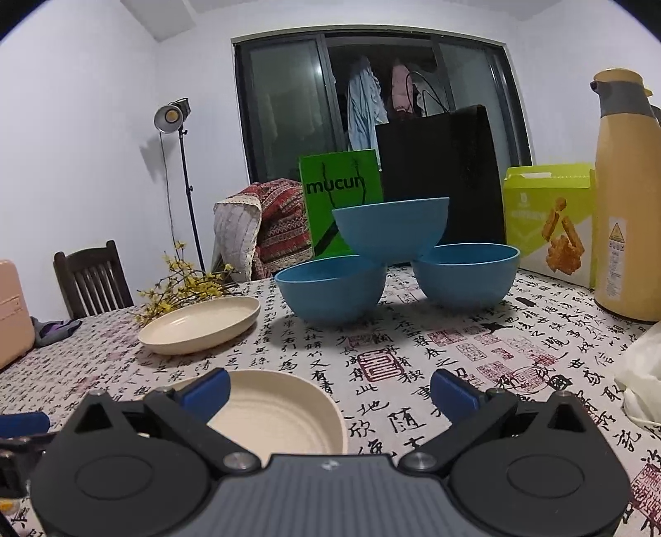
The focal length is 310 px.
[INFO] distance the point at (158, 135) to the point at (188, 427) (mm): 2391
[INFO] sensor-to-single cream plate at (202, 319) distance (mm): 508
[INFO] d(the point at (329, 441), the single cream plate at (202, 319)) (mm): 404
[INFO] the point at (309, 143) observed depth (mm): 2098
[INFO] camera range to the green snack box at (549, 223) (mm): 428
